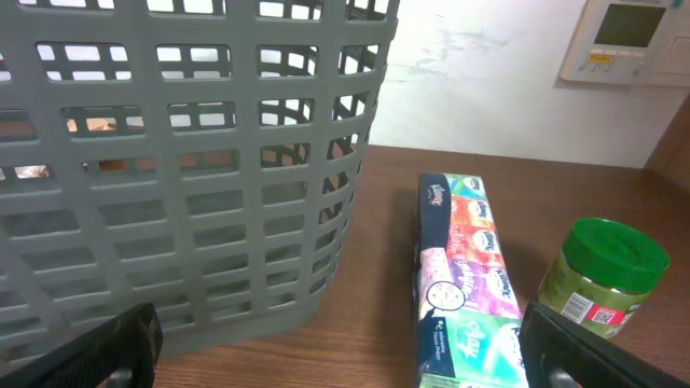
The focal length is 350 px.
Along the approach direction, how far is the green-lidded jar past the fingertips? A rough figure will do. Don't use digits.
fourteen centimetres

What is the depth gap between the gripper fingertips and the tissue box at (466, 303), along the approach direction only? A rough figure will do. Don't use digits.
twelve centimetres

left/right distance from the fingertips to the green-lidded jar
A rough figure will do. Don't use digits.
twenty centimetres to the right

